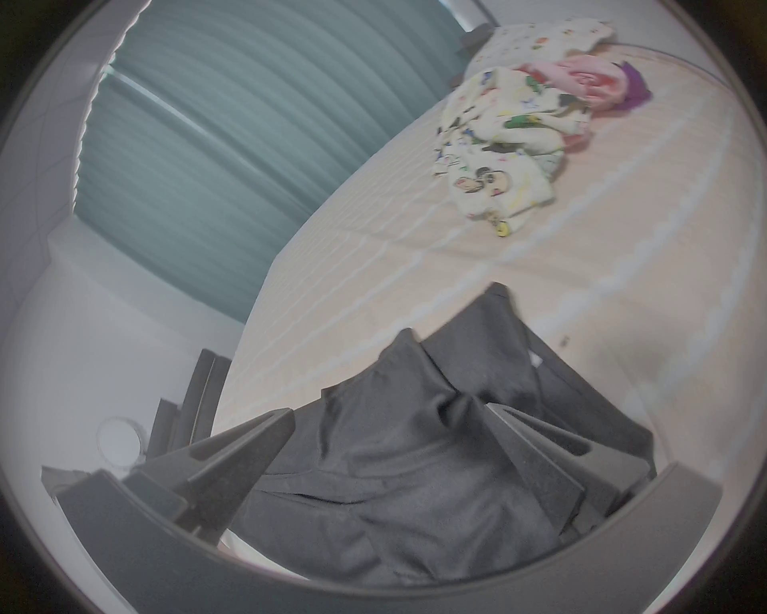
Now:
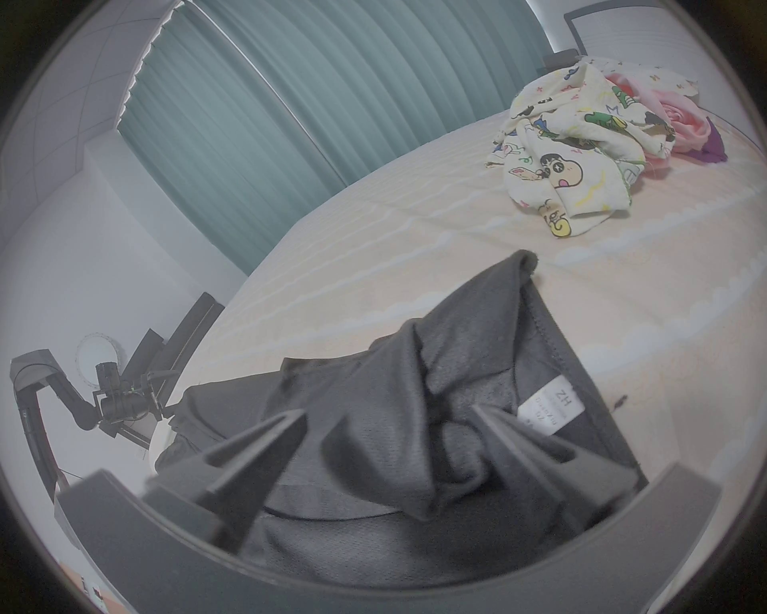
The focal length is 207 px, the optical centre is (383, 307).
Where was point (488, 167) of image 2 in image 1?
[436, 178]
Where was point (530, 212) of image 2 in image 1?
[477, 218]
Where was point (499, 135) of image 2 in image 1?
[438, 144]
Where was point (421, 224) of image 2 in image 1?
[395, 246]
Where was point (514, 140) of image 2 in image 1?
[451, 150]
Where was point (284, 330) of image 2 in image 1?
[309, 364]
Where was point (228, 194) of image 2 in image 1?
[199, 250]
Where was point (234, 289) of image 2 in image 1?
[233, 338]
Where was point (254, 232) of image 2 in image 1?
[234, 279]
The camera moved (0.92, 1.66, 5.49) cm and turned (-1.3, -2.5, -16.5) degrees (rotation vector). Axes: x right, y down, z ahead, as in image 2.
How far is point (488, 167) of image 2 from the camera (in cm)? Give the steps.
Same point in image 1: (436, 178)
Lens distortion: too large to triangulate
Depth by eye ≈ 26.9 cm
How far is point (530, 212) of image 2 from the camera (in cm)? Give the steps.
Same point in image 1: (477, 218)
Lens distortion: too large to triangulate
Depth by eye ≈ 15.8 cm
